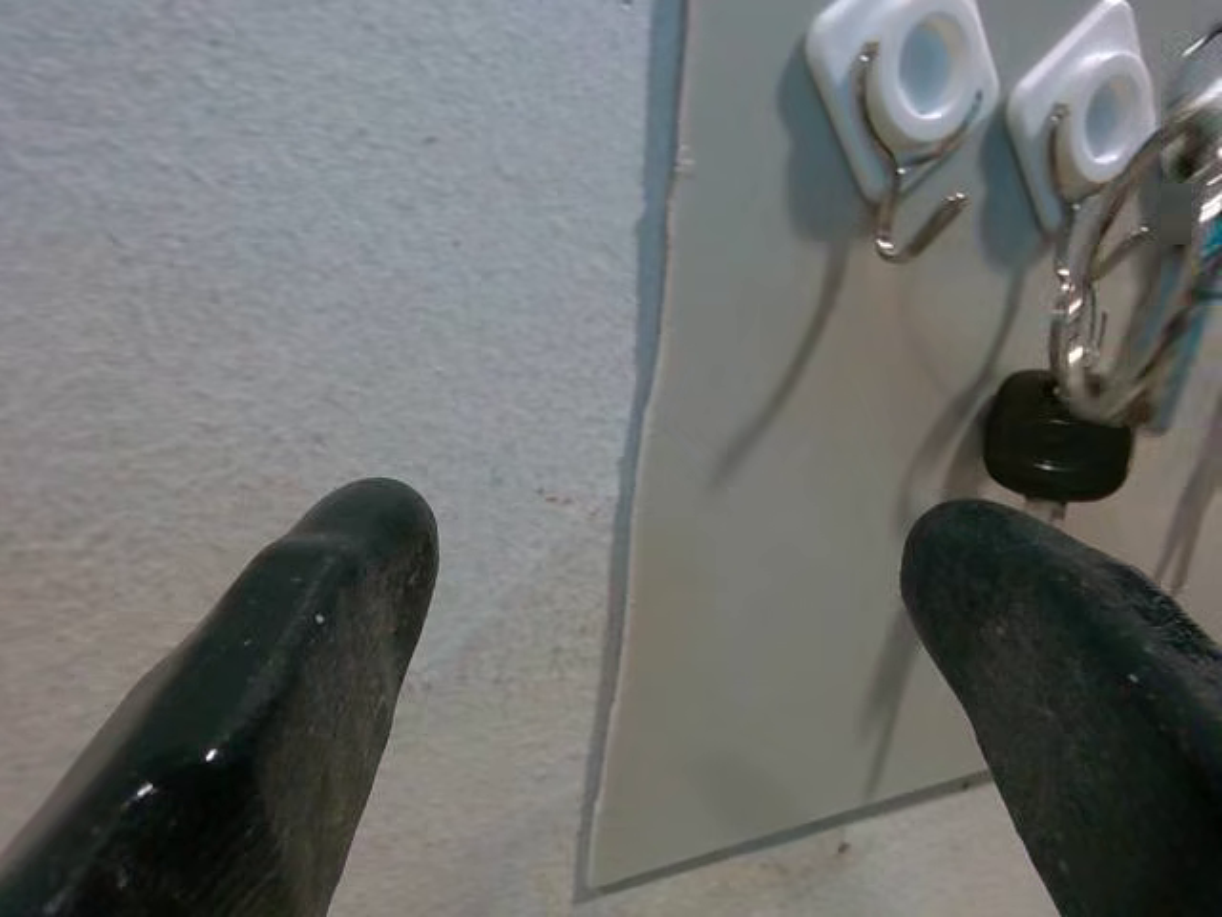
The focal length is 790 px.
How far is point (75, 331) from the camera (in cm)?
12.5
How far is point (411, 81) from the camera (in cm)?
13.7
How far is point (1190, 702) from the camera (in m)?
0.06
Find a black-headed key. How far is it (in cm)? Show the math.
Pixel: (1058, 434)
Edge pixels: (1020, 494), (1075, 414)
Size in pixels = sqrt((1075 - 1020)^2 + (494 - 414)^2) = 97 px
Actual size ≈ 2.5 cm
Distance from the camera = focal length * actual size / size in pixels = 790 * 2.5 / 97 = 20.4 cm
